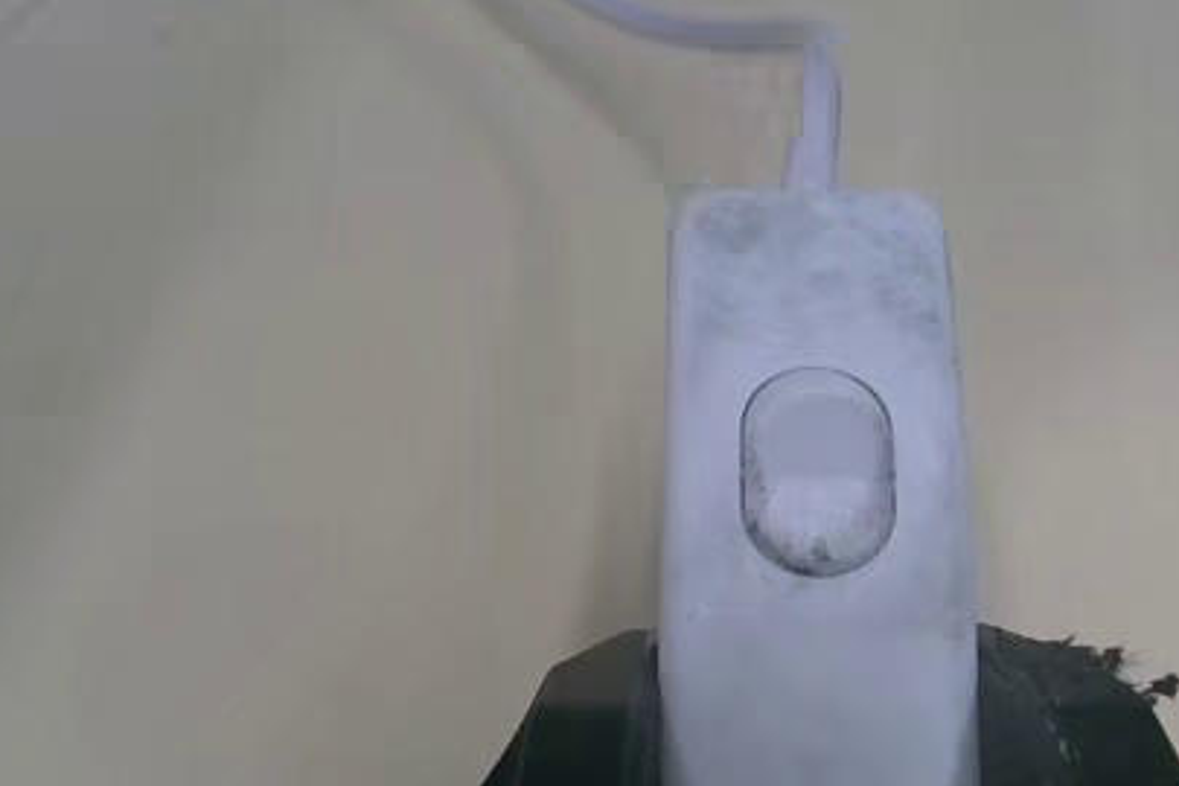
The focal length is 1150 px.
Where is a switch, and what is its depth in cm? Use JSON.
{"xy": [819, 551], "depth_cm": 8.2}
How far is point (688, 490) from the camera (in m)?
0.085
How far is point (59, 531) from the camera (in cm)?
16.8
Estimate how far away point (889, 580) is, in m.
0.081
